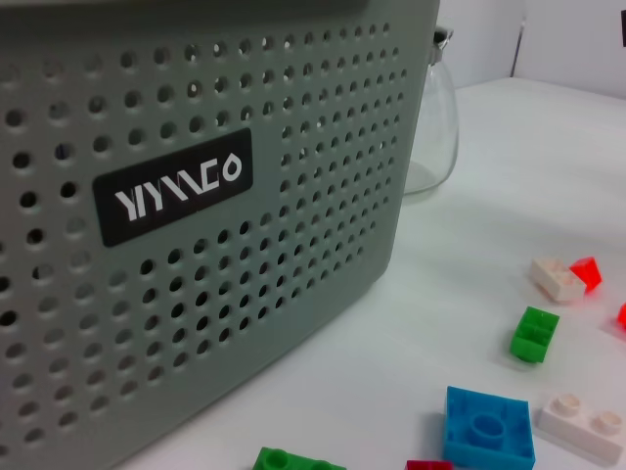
Between point x=106, y=184 and point x=232, y=389, what's the distance?
1: 4.8 inches 2: 22.9 inches 3: 49.8 inches 4: 10.5 inches
1
Is point x=480, y=215 nearer the camera than point x=559, y=360, or is it the reverse?
1: point x=559, y=360 2: point x=480, y=215
1
How much distance separates the camera from point x=135, y=260?
1: 3.8 inches 2: 2.1 inches 3: 12.8 inches 4: 7.0 inches
4
Quick one: depth of point x=106, y=184?
1: 6.3 inches 2: 11.2 inches
1
